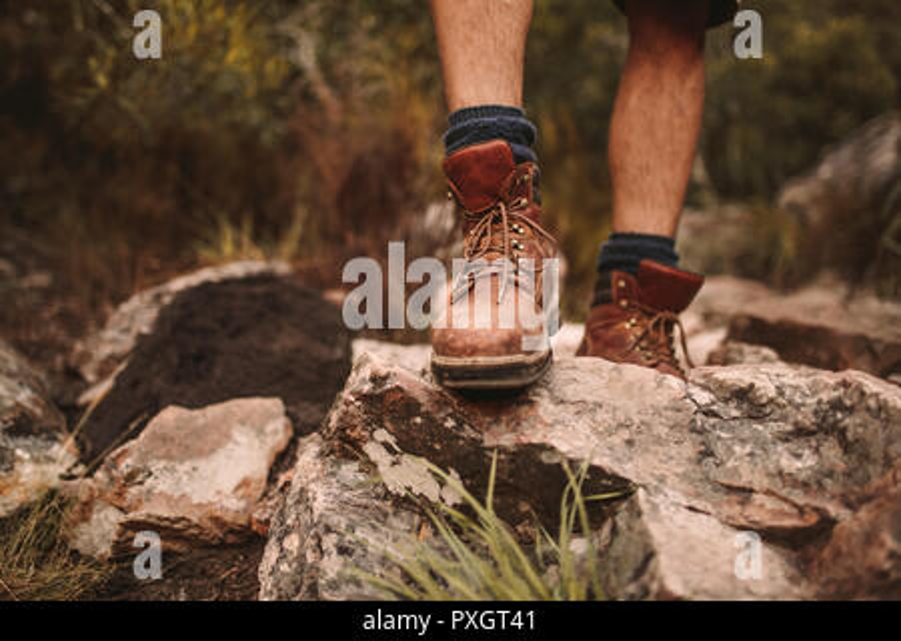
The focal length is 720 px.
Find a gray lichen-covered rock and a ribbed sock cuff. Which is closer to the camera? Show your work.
Gray lichen-covered rock: pixel (183, 477), depth ≈ 75.2 cm
Ribbed sock cuff: pixel (491, 129), depth ≈ 66.9 cm
Depths: 66.9 < 75.2
Closer: ribbed sock cuff
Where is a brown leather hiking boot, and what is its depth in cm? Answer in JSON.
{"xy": [495, 275], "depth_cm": 65.6}
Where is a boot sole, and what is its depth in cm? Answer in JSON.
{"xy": [491, 371], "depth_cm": 59.7}
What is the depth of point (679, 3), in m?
0.800
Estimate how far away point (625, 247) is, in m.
0.812
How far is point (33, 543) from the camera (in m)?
0.712
